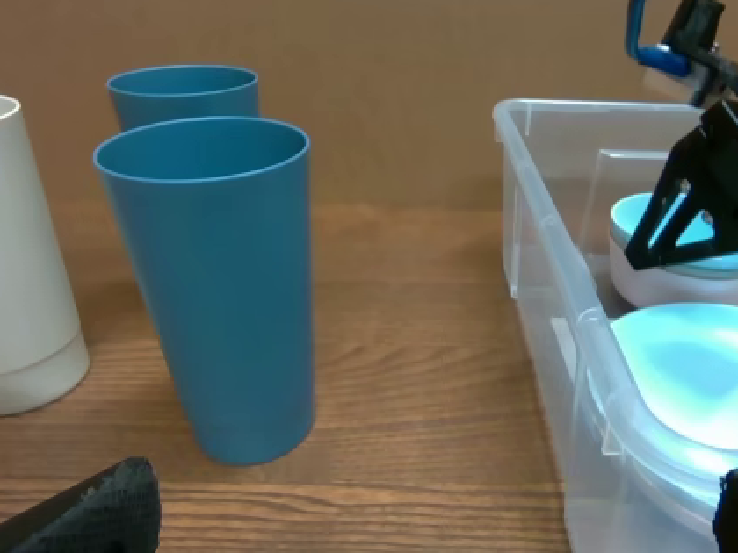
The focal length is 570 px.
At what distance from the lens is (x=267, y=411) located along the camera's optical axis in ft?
0.97

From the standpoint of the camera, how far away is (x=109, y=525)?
0.09 m

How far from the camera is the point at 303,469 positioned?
0.31 m

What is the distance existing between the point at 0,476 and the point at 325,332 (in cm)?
19.9

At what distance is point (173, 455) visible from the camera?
32.5 cm

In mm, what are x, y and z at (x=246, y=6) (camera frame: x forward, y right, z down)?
(535, -108, -244)

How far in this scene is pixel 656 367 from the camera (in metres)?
0.31

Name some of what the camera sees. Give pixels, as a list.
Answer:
- small round bowl (696, 271)

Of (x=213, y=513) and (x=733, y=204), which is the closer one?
(x=733, y=204)

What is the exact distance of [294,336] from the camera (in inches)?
11.20

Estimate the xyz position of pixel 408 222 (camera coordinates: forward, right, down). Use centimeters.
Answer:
(57.7, 4.1, -5.5)

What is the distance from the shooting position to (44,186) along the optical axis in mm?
655

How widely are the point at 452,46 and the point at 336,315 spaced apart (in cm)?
27.9

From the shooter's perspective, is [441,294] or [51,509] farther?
[441,294]

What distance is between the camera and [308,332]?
0.986 feet

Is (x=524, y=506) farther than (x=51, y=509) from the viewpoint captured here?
Yes

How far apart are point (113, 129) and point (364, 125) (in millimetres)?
254

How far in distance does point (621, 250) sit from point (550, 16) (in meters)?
0.24
